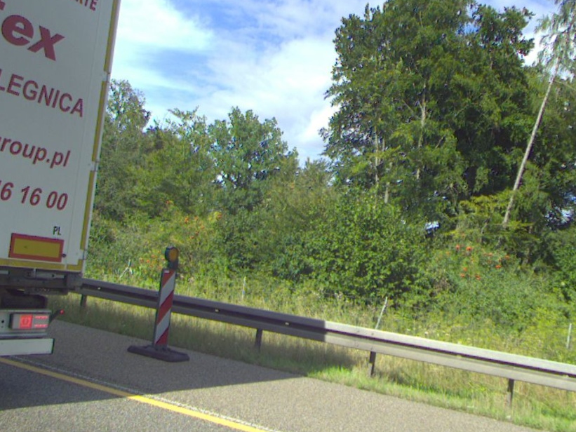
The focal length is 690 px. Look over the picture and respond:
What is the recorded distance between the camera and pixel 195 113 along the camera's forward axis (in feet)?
160

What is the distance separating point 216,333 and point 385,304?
18.0 ft

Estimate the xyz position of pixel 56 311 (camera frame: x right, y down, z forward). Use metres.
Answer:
(-2.11, 0.84, 6.24)

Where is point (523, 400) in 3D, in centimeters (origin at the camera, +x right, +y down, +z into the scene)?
(347, 262, 1011)

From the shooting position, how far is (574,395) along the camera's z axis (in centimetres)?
1018

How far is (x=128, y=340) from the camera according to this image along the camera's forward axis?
1069cm

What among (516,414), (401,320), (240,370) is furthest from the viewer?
(401,320)

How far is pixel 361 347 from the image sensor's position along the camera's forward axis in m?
9.70

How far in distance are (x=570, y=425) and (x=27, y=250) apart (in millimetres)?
6299

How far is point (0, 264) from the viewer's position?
542 centimetres

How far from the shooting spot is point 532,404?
10.0 meters

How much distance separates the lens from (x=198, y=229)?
25.5 metres

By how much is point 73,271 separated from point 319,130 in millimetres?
53164

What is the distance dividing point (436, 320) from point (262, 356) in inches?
215

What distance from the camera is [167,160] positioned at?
155 feet

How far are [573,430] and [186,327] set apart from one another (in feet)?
20.1

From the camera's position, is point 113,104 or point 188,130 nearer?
point 113,104

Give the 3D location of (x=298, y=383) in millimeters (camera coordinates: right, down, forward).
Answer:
(126, 2063, 8698)

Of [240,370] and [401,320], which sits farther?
[401,320]

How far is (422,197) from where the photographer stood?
51.2 metres

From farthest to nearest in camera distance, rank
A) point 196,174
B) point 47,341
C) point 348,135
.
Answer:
point 348,135
point 196,174
point 47,341

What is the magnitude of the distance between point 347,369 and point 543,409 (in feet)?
9.46

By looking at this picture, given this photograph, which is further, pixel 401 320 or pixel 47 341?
pixel 401 320
